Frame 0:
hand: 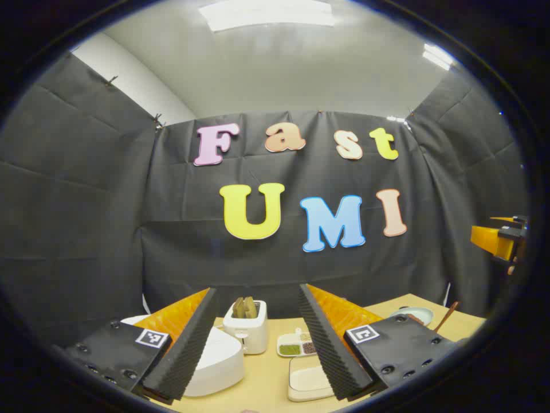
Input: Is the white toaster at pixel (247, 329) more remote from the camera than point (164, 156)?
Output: no
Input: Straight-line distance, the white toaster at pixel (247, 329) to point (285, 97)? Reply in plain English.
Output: Around 2.841 metres.
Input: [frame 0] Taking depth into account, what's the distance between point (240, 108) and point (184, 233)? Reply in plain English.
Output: Close to 2.527 metres.
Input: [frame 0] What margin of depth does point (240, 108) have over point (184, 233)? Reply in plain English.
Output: It's 1.601 metres farther away.
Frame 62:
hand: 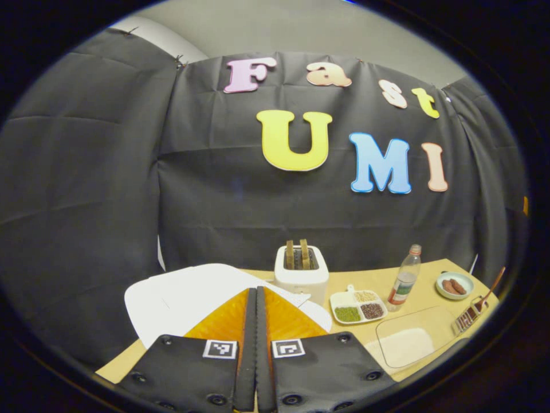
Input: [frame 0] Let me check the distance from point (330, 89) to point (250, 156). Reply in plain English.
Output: About 1.877 metres apart.
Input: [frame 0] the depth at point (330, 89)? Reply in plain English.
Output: Approximately 1.868 metres.
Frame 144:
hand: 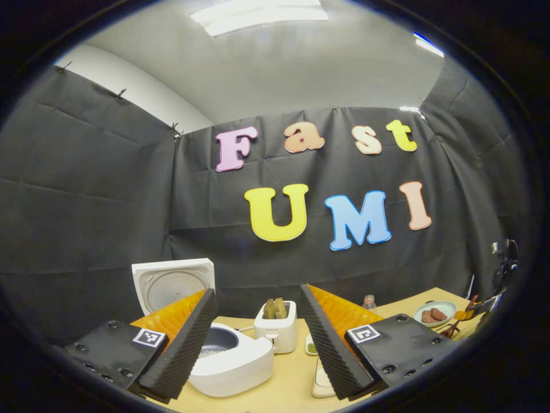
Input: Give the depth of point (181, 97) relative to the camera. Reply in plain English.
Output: The depth is 2.056 metres.
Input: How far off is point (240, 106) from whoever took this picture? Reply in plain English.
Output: I'd estimate 2.517 metres.
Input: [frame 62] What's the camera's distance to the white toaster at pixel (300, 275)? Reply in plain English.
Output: Estimated at 0.397 metres.
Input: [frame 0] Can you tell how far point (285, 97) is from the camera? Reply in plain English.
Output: Roughly 2.212 metres from the viewpoint.
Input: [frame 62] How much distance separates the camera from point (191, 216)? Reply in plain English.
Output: 0.817 metres or so.
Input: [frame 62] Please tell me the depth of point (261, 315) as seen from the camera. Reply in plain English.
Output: Close to 0.094 metres.
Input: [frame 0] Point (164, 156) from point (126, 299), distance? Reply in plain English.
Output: My estimate is 1.104 metres.
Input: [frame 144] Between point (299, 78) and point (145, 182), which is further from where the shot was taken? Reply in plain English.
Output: Point (299, 78) lies farther out.
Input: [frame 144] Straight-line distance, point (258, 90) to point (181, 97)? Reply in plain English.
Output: Somewhere around 1.193 metres.
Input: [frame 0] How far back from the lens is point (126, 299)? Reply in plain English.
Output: Maybe 0.663 metres.
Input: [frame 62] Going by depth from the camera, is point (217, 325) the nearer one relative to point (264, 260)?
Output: yes
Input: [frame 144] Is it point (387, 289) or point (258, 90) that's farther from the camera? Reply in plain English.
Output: The more distant is point (258, 90).
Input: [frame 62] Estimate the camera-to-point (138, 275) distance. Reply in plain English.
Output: 0.670 metres or so.
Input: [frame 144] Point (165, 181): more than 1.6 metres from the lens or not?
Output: no
